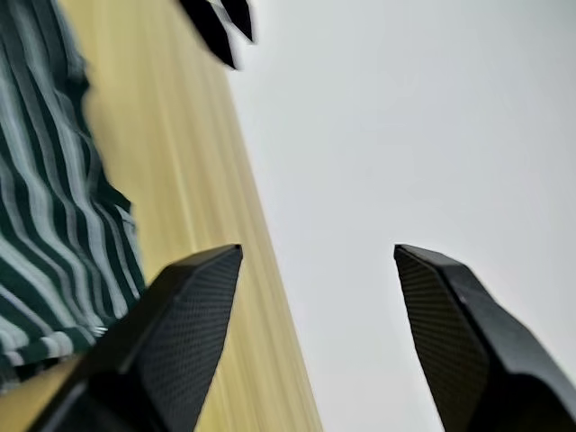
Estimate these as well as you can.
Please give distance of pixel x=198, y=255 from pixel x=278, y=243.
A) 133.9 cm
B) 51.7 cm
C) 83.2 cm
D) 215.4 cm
B
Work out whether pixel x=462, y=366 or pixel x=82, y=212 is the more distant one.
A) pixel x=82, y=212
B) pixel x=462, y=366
A
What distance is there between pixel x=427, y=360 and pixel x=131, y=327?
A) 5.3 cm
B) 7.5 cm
B
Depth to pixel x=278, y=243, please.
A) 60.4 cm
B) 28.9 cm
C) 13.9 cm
A
